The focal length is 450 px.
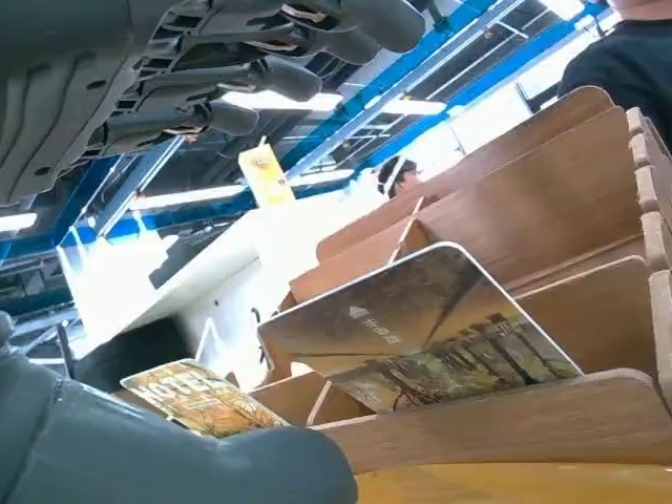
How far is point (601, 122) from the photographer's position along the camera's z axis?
0.185 m

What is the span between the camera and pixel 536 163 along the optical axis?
0.657 ft

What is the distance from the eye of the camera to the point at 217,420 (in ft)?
0.493

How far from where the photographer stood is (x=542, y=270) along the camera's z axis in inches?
8.27

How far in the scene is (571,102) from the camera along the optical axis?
202 millimetres

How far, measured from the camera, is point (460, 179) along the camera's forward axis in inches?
9.47

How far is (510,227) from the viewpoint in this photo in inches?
8.36

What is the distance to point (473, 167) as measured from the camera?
23.7cm

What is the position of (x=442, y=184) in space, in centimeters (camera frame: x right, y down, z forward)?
(5.7, -3.7, 24.8)

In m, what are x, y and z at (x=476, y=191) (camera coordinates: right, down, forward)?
(0.066, -0.028, 0.216)

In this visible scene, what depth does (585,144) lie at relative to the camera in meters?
0.189
